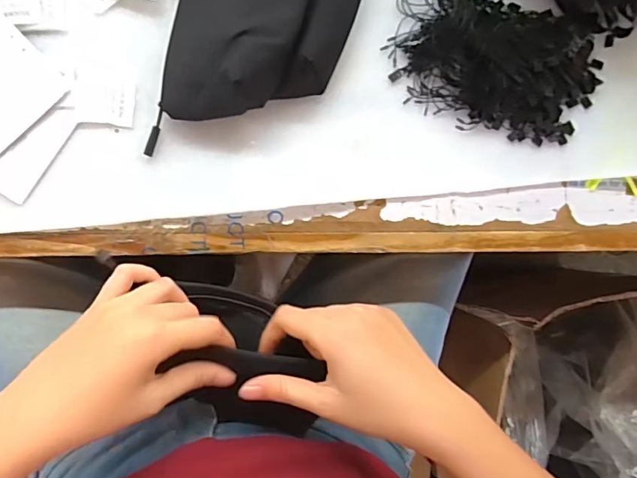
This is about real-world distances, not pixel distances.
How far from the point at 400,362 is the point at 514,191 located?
0.208 m

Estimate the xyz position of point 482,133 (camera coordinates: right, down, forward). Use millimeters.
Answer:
(138, -89, 408)

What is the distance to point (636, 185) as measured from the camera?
1.432 ft

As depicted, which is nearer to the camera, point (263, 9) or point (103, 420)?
point (103, 420)

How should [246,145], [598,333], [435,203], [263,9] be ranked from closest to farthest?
[263,9]
[246,145]
[435,203]
[598,333]

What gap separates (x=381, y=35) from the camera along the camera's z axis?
396 mm

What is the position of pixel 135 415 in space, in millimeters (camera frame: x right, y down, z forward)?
(-108, 104, 270)

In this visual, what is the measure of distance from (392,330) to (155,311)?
15.1 centimetres

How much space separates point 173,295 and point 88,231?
0.102 m

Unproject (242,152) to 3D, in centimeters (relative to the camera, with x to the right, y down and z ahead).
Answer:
(-6.1, -6.9, 37.3)

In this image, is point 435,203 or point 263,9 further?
point 435,203

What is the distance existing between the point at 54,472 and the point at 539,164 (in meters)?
0.488

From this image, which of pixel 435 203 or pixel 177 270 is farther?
pixel 177 270

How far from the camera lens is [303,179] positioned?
0.383 metres

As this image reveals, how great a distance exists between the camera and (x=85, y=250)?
365 mm

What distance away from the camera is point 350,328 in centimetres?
30.2

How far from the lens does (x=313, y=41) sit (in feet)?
1.123

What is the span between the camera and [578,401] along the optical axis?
2.855 ft

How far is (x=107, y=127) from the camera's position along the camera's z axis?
35.8 cm

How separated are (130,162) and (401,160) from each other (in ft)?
0.728

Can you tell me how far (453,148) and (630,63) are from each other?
17.0 centimetres

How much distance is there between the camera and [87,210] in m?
0.358

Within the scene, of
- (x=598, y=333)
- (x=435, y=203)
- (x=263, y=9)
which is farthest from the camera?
(x=598, y=333)
